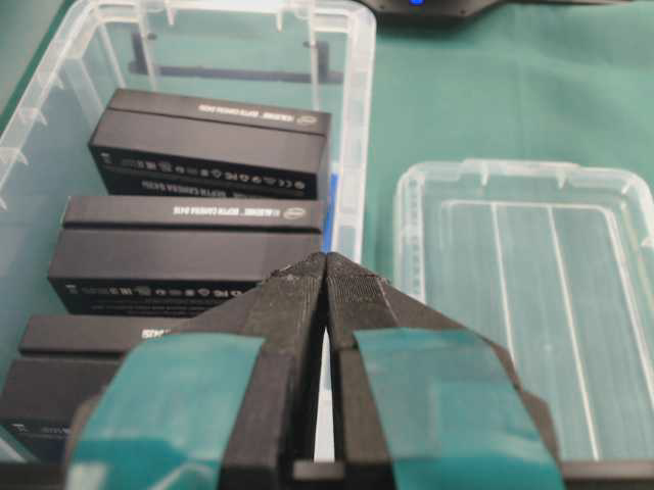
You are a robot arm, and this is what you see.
Based on this photo, what's the distance between pixel 105,346 and pixel 230,82 in centimeters? A rough figure will do.
Answer:
Approximately 20 centimeters
Based on this photo, what's the distance between pixel 156,326 and pixel 25,185 in centimeters? A rough figure will do.
Answer:
Approximately 10 centimeters
Based on this photo, what's the distance between pixel 50,250 and pixel 158,181 in centimeters? A rough figure will do.
Answer:
Approximately 8 centimeters
From this vantage point, how far off is pixel 50,250 in centimeters? A rough figure will do.
Answer:
Approximately 35 centimeters
closer to camera: pixel 105,346 or pixel 257,40?
Answer:
Pixel 105,346
Check if pixel 158,181 is closer to camera than pixel 25,185. Yes or no?
Answer:
No
